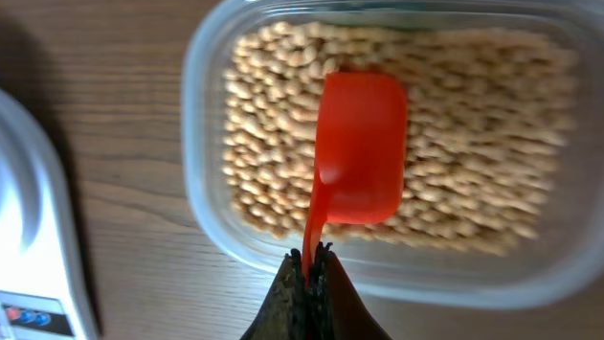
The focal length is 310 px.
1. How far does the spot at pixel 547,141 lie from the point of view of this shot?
12.1 cm
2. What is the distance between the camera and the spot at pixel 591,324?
18.8 cm
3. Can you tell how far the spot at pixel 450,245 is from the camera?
13.8 cm
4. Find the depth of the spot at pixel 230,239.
13.5 cm
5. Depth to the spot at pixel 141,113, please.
20.5 cm
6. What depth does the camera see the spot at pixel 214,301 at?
23.2 cm
